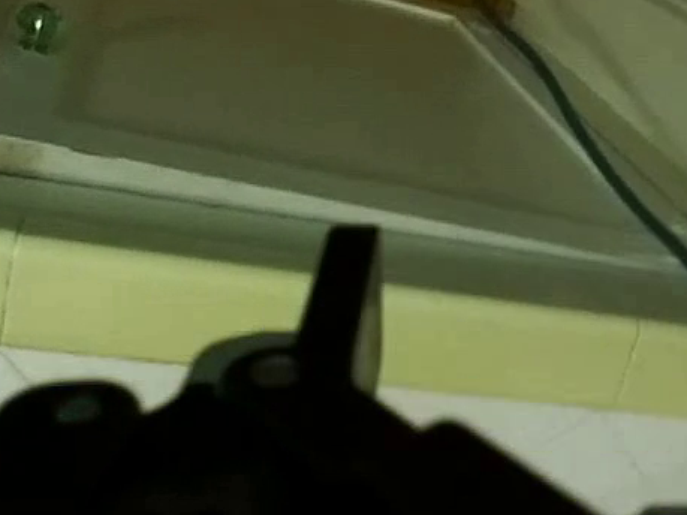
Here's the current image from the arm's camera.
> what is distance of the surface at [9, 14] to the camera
I'd say 88 cm.
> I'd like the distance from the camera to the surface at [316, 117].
Roughly 80 cm.
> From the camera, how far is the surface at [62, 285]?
Maybe 51 cm.
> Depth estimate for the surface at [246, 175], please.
The surface at [246, 175] sits about 65 cm away.
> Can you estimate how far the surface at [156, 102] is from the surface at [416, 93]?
They're about 29 cm apart.
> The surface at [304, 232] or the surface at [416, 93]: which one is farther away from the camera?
The surface at [416, 93] is the more distant one.
